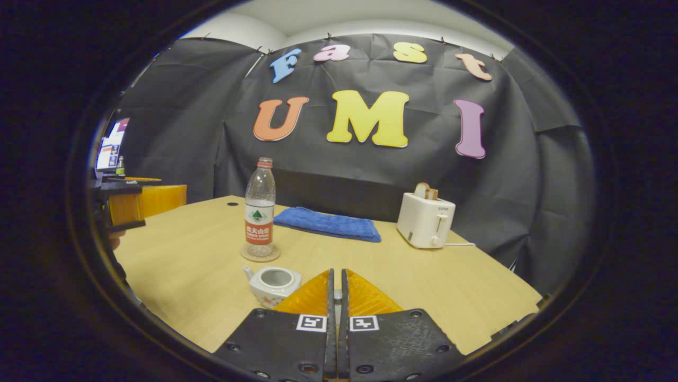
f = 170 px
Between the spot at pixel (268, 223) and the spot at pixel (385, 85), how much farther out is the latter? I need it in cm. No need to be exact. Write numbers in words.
twenty-seven centimetres
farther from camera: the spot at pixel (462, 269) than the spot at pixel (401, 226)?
nope
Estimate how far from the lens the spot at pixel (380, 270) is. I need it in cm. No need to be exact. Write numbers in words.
thirty-five centimetres
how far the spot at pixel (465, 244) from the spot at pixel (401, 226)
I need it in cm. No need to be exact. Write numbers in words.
twenty-seven centimetres
